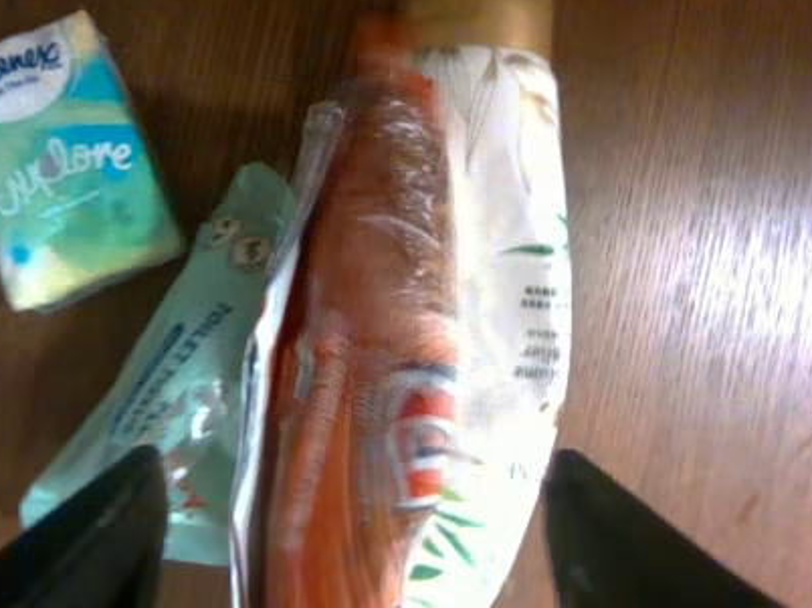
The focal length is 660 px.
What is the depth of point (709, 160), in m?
0.248
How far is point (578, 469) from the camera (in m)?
0.084
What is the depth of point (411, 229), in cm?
17.2
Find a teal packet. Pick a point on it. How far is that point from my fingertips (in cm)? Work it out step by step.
Where the fingertips would meet: pixel (350, 482), depth ≈ 9.5 cm
Teal packet: pixel (27, 102), depth ≈ 19.2 cm
Forward = object depth − fingertip depth = 19.2 − 9.5 = 9.7 cm
Right of the fingertips ≈ -9.5 cm
Down from the fingertips ≈ -7.6 cm
Straight-line distance = √(forward² + right² + down²) = √(9.7² + (-9.5)² + (-7.6)²) = 15.6 cm
